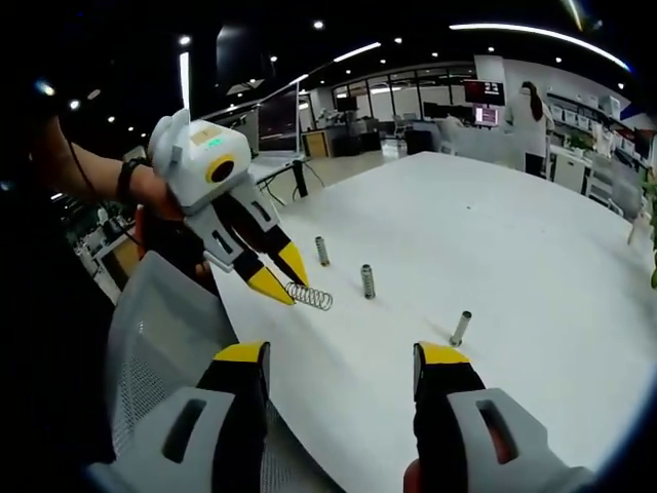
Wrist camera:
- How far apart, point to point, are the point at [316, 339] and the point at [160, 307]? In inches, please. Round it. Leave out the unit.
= 10
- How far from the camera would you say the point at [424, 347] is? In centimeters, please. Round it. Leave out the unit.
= 10
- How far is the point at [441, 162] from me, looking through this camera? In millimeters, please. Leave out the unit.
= 874
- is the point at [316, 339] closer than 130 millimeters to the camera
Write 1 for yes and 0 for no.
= 0
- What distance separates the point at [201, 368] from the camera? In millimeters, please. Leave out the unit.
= 240
